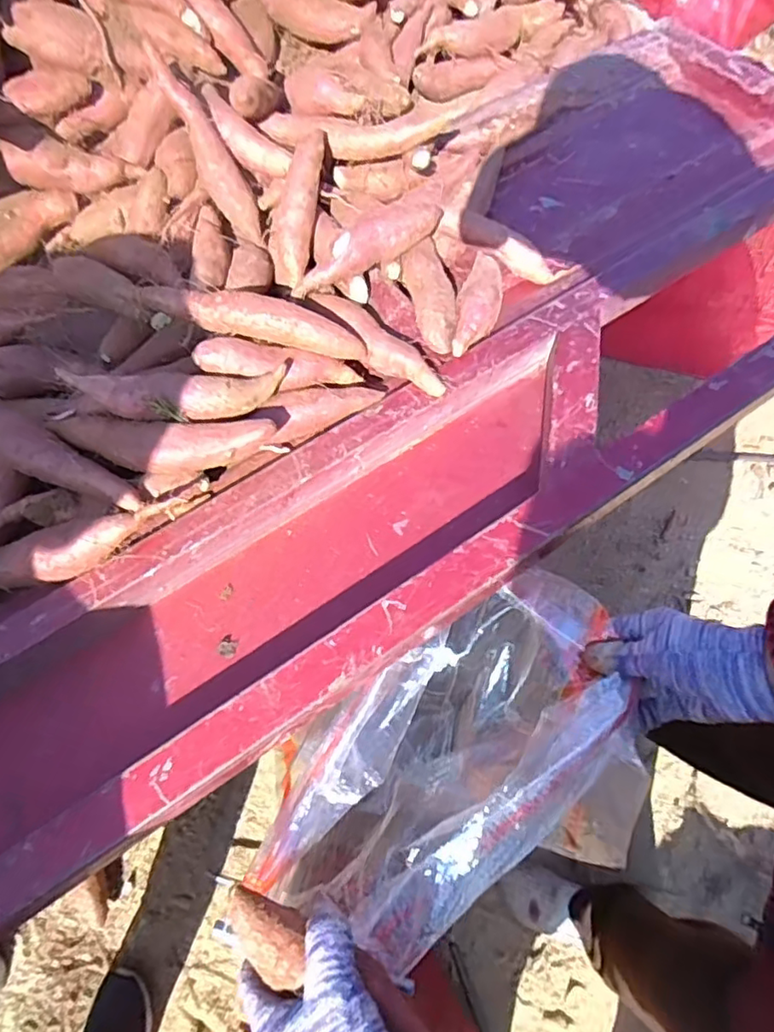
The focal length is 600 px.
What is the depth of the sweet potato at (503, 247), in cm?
60.6
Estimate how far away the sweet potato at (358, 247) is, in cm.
54.8
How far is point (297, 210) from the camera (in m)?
0.554
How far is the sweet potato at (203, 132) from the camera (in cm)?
57.7
